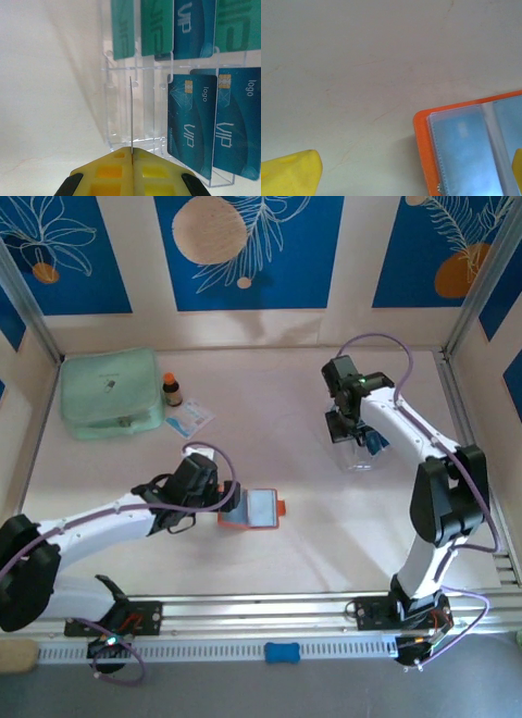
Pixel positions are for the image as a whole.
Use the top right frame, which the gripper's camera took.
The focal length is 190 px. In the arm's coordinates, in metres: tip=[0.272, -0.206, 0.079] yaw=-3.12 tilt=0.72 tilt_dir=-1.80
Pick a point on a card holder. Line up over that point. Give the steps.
Card holder: pixel (486, 151)
Going straight down, the gripper lands at: (399, 150)
Offset right in the image ≈ 0.061 m
Offset up in the image ≈ -0.001 m
Image right, in the arm's axes = (cos(yaw), sin(yaw)) = (cos(-3.12), sin(-3.12)) = (-1.000, -0.022)
Image up, in the arm's axes = (-sin(yaw), cos(yaw)) = (0.022, -1.000)
Move = offset right · image right + offset up · image up = 0.061 · (-1.000, -0.022) + (-0.001) · (0.022, -1.000) = (-0.061, 0.000) m
Target = tip + move = (0.272, -0.206) + (-0.061, 0.000) = (0.211, -0.206) m
Distance to move = √((-0.061)² + 0.000²) = 0.061 m
Already lined up (within 0.02 m)? 0.061 ≥ 0.02, so no
